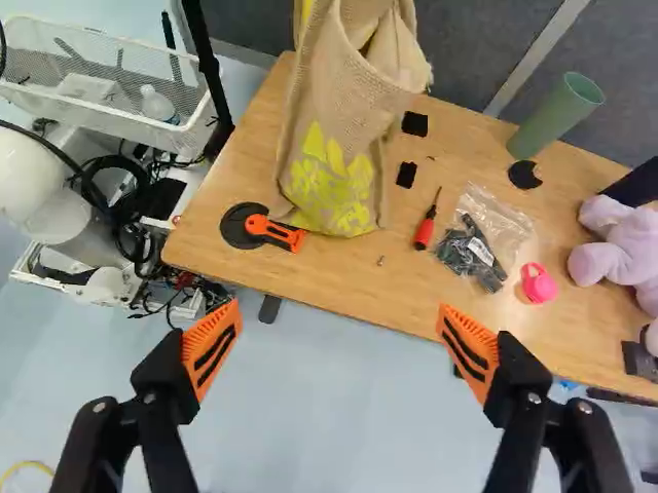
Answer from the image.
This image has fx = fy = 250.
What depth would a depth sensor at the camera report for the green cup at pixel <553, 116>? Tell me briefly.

About 0.492m from the camera.

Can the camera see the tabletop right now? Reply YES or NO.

YES

